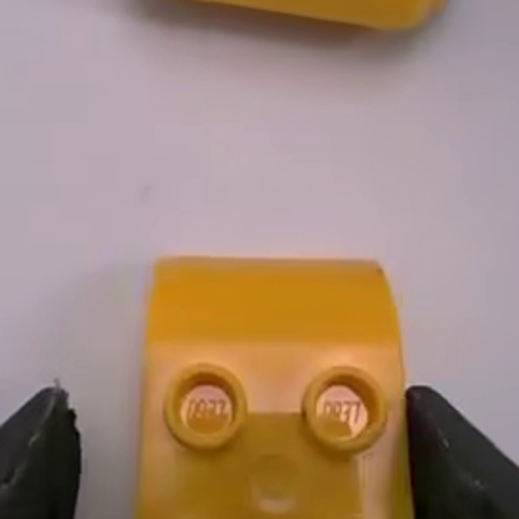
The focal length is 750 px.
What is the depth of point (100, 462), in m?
0.106
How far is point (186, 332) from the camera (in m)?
0.090
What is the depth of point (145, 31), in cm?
13.7
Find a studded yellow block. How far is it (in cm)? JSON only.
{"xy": [275, 504], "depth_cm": 8.2}
